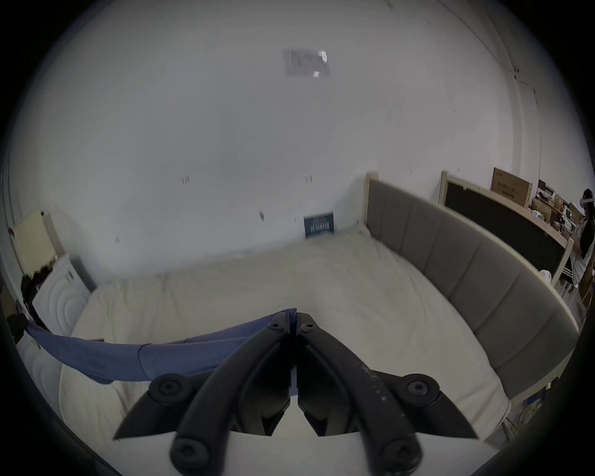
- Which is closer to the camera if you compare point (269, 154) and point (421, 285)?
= point (421, 285)
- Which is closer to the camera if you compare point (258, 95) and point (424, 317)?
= point (424, 317)
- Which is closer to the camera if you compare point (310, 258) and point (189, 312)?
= point (189, 312)
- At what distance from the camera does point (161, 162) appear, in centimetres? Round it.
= 63
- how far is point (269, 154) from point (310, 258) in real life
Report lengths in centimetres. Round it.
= 53
